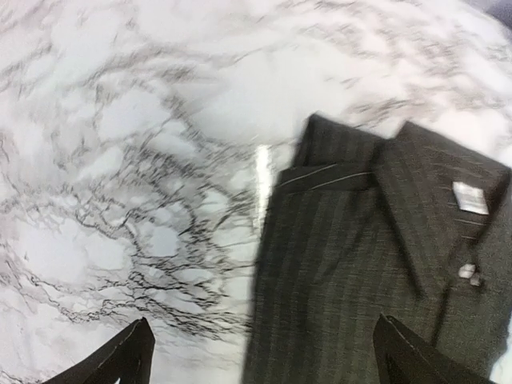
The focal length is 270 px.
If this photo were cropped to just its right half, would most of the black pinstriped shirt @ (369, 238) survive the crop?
yes
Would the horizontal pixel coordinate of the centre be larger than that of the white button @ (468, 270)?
no
